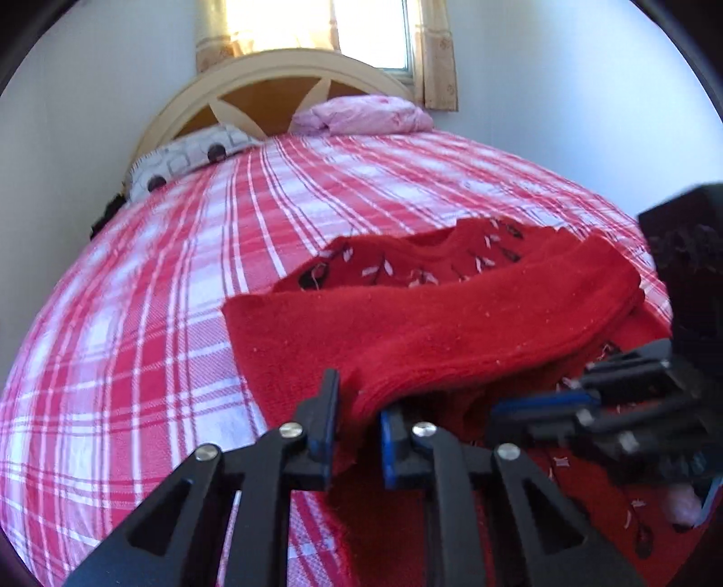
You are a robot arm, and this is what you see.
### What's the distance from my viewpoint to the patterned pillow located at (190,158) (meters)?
0.819 meters, roughly.

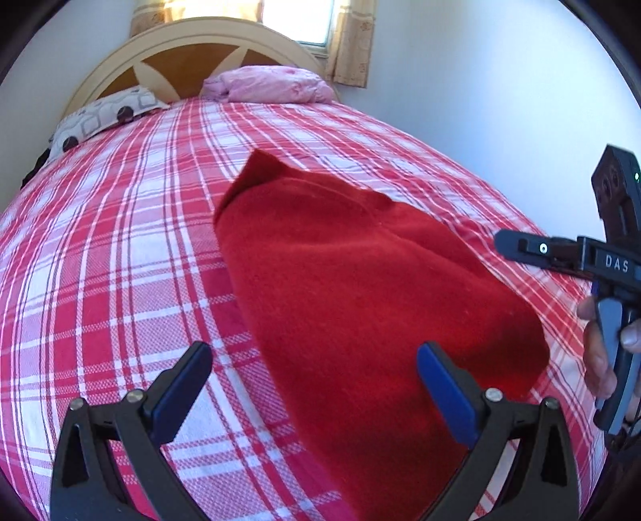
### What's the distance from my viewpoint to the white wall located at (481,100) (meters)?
0.945 meters, roughly.

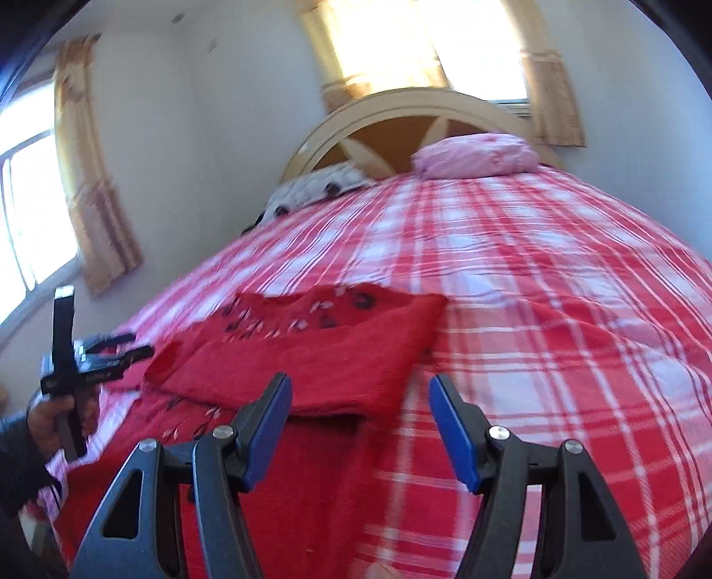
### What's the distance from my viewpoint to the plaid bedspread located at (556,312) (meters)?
0.227 meters, roughly.

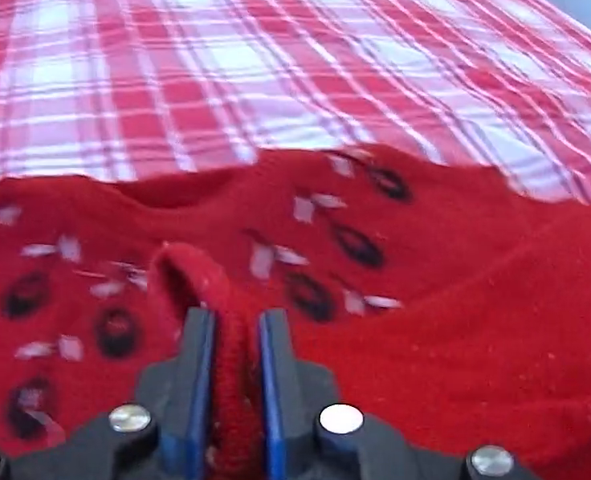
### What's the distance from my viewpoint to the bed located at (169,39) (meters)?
0.422 meters, roughly.

